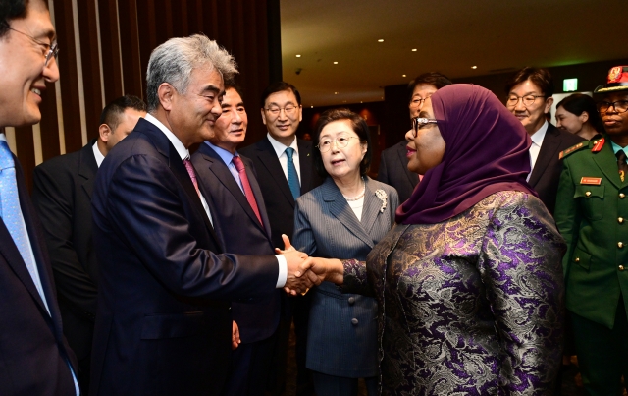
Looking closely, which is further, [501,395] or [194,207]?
[194,207]

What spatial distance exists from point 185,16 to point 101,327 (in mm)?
3182

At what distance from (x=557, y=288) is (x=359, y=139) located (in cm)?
140

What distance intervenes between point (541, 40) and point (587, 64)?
380cm

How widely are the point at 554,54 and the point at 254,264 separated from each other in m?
11.1

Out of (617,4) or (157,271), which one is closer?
(157,271)

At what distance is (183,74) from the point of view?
164 cm

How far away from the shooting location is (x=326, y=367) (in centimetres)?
208

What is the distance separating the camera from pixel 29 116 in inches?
43.6

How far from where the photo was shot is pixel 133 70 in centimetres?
360

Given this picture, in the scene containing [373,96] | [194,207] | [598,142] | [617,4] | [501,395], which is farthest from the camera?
[373,96]

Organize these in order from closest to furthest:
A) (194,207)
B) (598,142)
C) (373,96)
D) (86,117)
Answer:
(194,207), (598,142), (86,117), (373,96)

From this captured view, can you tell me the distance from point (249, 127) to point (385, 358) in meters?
3.35

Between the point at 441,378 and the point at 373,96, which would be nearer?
the point at 441,378

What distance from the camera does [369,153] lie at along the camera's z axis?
2535 millimetres

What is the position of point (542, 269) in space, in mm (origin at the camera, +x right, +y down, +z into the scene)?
(588, 185, 1207)

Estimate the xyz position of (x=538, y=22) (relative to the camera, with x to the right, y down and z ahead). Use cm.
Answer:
(369, -289, 770)

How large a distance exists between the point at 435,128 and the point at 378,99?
1943 centimetres

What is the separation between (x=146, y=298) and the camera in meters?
1.48

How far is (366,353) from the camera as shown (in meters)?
2.07

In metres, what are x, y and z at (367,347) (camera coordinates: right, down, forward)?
(0.24, 0.66, 2.08)

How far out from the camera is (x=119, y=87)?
11.7ft

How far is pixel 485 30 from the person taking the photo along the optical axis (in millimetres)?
8234
